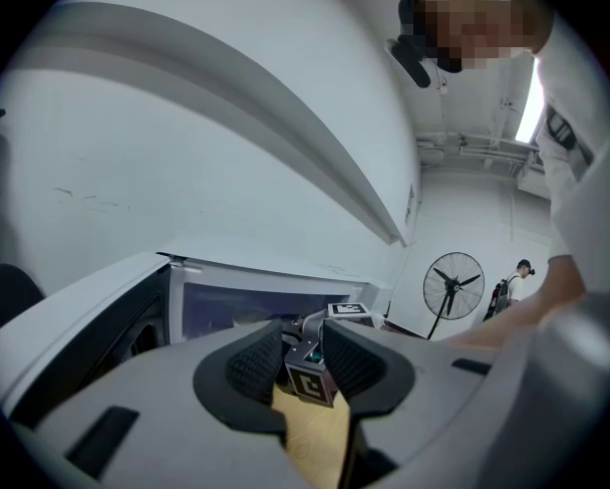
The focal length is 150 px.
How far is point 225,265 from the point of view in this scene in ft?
0.54

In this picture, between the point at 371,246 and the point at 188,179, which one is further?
the point at 371,246

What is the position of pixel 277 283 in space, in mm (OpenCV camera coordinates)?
(-38, 54, 205)

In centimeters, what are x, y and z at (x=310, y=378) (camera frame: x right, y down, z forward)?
(0.6, 14.9, 13.7)

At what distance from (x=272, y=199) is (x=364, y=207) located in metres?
0.94

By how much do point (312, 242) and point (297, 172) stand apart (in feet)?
1.29

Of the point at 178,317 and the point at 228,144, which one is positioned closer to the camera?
the point at 178,317

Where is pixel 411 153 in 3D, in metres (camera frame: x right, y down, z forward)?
(1.550, -1.331, 1.740)

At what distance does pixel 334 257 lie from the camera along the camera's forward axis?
108.4 centimetres

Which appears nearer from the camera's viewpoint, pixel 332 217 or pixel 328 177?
pixel 328 177

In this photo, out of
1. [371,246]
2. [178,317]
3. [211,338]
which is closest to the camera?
[211,338]

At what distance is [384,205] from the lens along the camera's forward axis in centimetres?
115.9

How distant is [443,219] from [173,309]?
10.977ft

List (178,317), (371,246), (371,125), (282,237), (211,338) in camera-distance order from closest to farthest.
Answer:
1. (211,338)
2. (178,317)
3. (282,237)
4. (371,125)
5. (371,246)

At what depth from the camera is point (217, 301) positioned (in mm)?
384

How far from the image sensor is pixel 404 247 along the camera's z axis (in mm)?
2434

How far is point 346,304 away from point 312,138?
726 mm

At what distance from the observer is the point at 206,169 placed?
42.8 cm

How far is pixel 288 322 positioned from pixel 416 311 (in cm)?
280.6

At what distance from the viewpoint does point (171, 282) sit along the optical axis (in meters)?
0.13

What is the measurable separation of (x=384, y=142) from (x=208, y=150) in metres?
1.23

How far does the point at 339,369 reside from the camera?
76 mm

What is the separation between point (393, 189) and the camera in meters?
1.28
